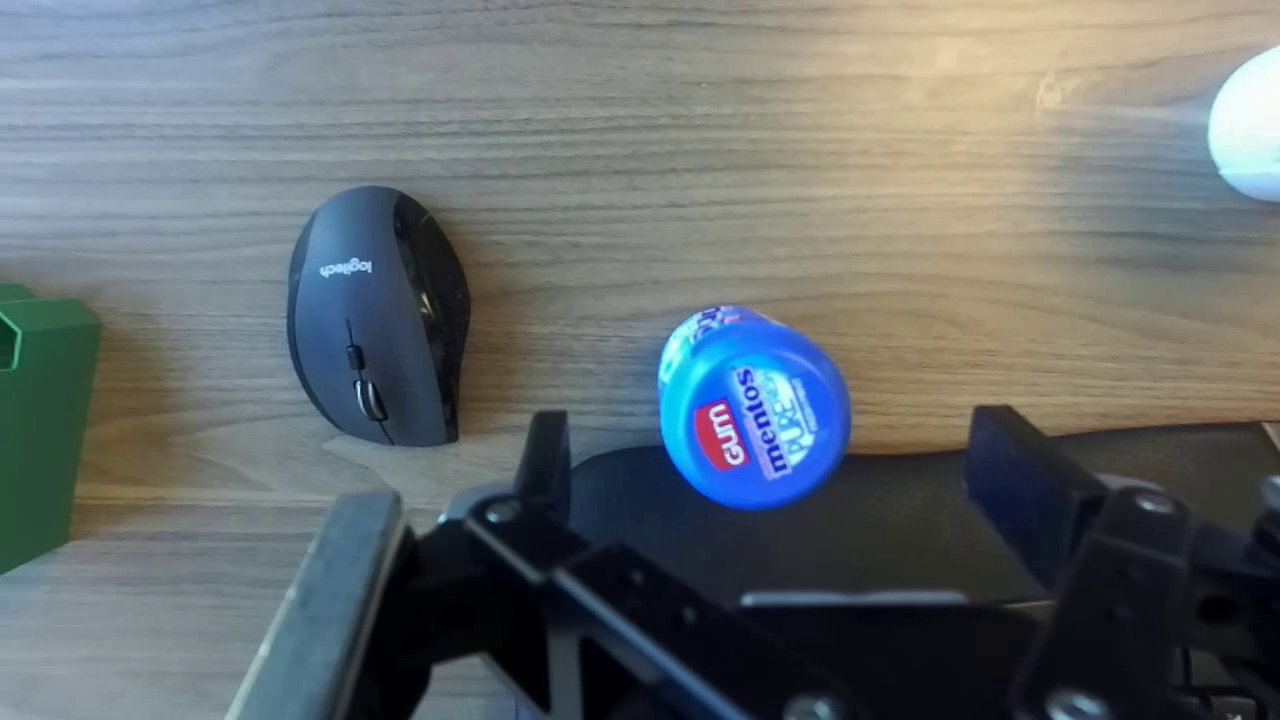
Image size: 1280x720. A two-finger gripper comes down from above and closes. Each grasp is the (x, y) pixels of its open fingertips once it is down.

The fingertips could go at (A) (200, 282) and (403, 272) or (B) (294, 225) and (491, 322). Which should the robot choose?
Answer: B

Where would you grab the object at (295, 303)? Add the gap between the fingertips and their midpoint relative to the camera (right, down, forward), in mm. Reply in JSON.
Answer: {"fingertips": [[284, 319], [488, 318]], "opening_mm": 86, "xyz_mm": [-105, -17, 303]}

